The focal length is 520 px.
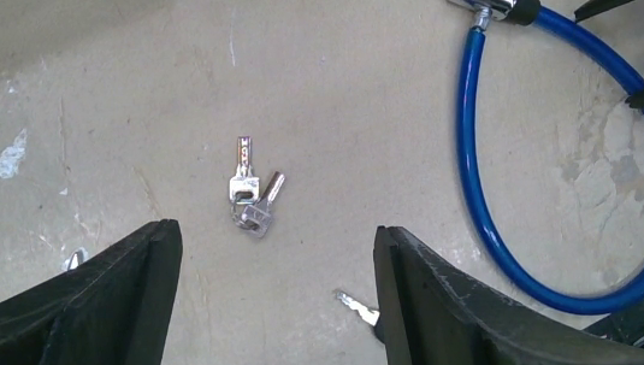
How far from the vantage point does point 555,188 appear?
0.367 meters

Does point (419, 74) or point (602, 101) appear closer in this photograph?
point (419, 74)

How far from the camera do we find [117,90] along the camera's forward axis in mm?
297

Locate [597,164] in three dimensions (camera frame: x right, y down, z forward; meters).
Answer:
(0.197, -0.013, 0.375)

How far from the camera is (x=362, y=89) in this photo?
333mm

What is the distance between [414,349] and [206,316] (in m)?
0.230

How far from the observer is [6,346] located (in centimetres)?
6.3

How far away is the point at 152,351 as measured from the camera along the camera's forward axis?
0.399 ft

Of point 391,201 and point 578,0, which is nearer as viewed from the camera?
point 391,201

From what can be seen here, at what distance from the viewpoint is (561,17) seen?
13.85 inches

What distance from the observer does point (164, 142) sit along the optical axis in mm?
303

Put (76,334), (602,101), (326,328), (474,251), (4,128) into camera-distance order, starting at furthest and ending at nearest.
(602,101), (474,251), (326,328), (4,128), (76,334)

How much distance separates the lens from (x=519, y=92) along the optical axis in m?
0.360

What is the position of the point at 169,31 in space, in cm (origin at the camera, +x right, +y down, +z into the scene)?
(-9.2, -9.1, 30.3)

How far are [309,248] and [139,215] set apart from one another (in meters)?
0.105

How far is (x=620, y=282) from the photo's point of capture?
0.380 metres

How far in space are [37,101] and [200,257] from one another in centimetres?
12.9

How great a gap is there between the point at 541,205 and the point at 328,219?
153 millimetres

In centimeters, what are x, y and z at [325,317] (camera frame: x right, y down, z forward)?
(0.2, 8.3, 32.8)

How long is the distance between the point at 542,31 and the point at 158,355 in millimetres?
341

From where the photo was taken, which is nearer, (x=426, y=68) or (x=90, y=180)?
(x=90, y=180)

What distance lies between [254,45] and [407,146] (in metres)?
0.118

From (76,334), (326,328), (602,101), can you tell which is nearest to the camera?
(76,334)
